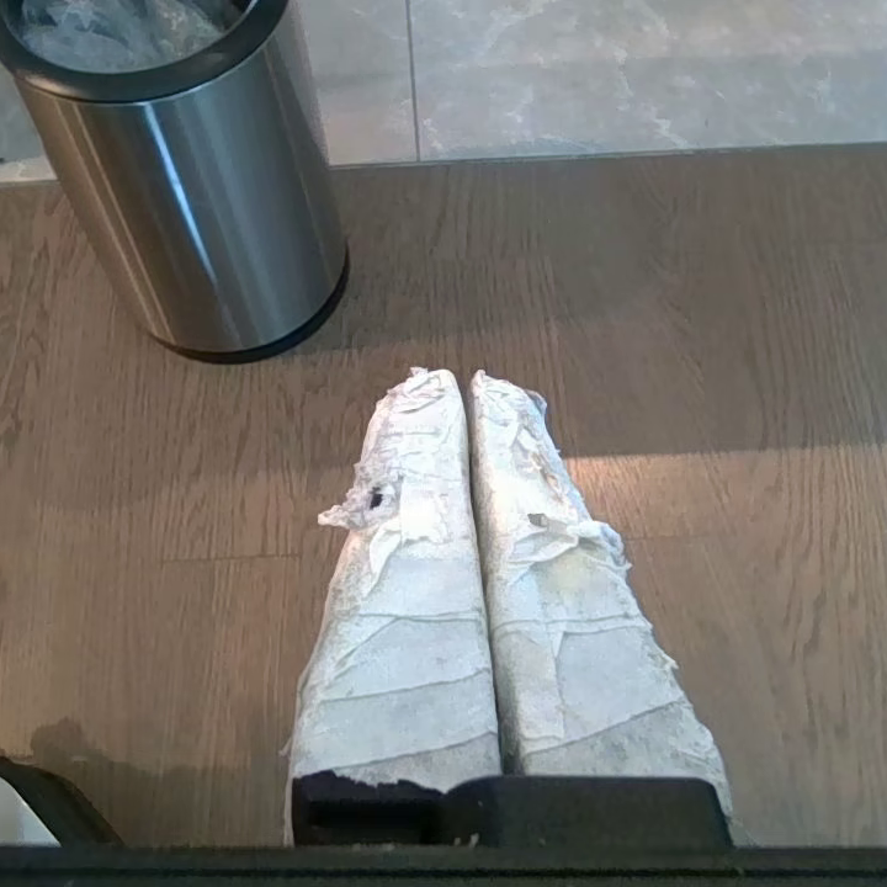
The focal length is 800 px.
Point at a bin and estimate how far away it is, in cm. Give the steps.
Location: (192, 185)
Endpoints: (63, 192), (319, 134)
Size in pixels = sqrt((319 - 63)**2 + (192 - 134)**2) = 262 px
Real size ~ 20.5 cm
Depth = focal length * real size / size in pixels = 800 * 20.5 / 262 = 62.6 cm
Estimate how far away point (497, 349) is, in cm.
78.7
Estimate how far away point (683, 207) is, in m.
0.860
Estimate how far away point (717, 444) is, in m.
0.746
